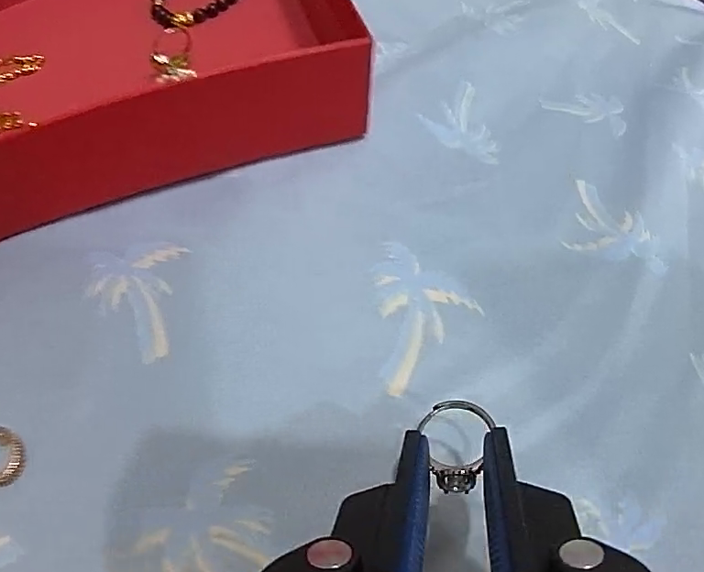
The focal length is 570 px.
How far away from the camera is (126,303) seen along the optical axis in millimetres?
187

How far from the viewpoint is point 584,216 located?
21.4cm

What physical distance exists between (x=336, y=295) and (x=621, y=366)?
0.318 feet

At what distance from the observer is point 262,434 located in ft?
0.514

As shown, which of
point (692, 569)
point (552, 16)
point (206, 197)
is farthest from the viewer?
point (552, 16)

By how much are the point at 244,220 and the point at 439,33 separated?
0.169 m

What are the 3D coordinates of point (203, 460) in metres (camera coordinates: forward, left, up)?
(0.151, 0.043, -0.048)

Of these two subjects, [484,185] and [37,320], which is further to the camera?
[484,185]

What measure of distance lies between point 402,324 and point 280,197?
7.5 centimetres

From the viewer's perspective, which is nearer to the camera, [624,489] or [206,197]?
[624,489]

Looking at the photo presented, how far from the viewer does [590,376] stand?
165 millimetres

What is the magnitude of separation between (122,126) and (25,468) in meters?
0.121

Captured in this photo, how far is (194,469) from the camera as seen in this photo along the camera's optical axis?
14.9 cm

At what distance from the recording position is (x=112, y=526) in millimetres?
137

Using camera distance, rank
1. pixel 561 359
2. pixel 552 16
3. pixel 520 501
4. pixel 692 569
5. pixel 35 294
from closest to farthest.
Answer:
pixel 520 501 < pixel 692 569 < pixel 561 359 < pixel 35 294 < pixel 552 16

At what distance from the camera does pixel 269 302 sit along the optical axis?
0.614 ft

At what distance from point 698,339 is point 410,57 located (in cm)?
20.1

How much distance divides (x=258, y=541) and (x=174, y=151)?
14.6 cm

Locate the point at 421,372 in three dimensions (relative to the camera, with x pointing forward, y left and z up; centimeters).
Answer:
(16.9, -2.1, -2.6)

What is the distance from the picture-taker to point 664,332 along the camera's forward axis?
17.5 centimetres

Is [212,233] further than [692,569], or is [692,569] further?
[212,233]

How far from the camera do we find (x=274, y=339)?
178 millimetres

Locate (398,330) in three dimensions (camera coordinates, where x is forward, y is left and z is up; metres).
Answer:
(0.180, -0.015, -0.014)
